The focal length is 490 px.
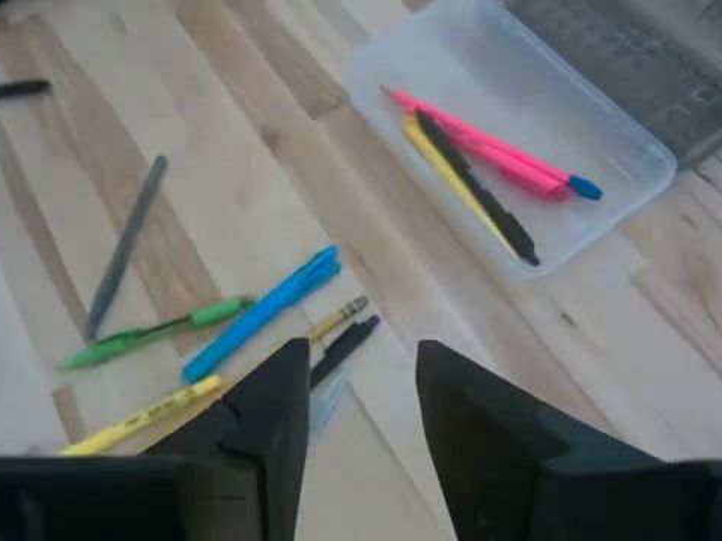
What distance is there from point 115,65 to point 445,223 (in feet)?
1.048

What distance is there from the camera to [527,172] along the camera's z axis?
363 mm

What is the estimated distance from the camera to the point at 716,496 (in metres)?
0.039

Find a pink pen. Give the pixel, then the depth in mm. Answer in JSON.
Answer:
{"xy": [483, 143], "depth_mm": 374}

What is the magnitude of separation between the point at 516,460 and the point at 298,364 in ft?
0.133

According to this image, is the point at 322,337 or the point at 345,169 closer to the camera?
the point at 322,337

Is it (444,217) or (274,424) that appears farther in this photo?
(444,217)

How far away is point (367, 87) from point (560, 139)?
15.4cm

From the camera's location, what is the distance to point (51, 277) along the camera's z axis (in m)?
0.344

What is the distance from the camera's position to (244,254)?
1.159 ft

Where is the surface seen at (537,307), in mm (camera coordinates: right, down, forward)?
(119, 25, 344)

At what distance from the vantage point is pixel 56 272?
346mm

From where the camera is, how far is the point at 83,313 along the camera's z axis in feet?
1.099

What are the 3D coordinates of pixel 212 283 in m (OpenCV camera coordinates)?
(-0.107, 0.009, 0.345)

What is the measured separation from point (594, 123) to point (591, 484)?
0.373m

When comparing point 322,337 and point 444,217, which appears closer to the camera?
point 322,337

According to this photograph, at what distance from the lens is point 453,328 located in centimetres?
33.8

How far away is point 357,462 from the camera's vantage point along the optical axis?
0.306m
